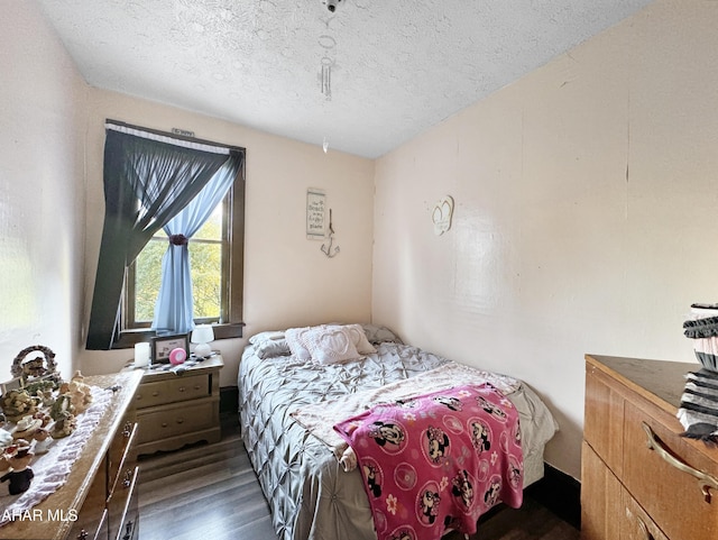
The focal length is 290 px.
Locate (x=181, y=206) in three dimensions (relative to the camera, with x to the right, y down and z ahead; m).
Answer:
(-1.50, -0.54, 2.41)

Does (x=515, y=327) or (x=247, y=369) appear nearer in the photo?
(x=515, y=327)

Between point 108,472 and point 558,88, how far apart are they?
2.84m

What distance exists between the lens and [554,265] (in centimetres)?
178

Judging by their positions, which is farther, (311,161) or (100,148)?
(311,161)

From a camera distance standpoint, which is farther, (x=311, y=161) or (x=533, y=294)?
(x=311, y=161)

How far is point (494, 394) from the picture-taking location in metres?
1.63

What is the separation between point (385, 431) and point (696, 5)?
7.64ft

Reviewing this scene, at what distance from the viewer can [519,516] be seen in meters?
1.63

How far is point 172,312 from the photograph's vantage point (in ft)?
7.84

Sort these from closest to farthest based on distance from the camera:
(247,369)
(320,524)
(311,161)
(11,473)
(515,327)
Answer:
(11,473)
(320,524)
(515,327)
(247,369)
(311,161)

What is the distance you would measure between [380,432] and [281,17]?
209 cm

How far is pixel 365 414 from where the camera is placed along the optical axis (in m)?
1.37

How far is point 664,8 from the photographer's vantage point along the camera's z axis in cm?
137

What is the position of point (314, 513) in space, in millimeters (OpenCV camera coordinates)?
(-168, 922, 1086)

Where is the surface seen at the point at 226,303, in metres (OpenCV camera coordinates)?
(-1.26, 0.32, 2.72)

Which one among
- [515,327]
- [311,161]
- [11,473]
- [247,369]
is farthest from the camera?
[311,161]

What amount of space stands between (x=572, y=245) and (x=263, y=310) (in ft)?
8.38

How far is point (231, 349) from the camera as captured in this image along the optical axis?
2.69 metres

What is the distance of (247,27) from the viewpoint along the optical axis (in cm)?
156

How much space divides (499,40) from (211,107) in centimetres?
218

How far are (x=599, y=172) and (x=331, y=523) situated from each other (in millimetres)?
2135

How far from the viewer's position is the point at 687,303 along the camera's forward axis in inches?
51.1
